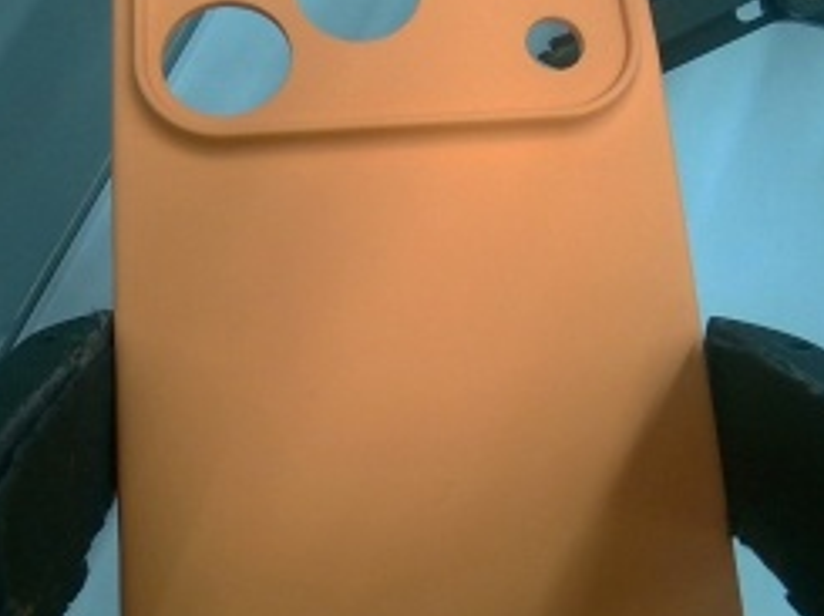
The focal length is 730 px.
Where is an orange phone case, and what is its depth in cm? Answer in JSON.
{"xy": [422, 523], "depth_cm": 8.5}
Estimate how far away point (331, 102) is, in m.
0.09
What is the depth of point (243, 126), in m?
0.09
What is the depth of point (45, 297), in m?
0.18
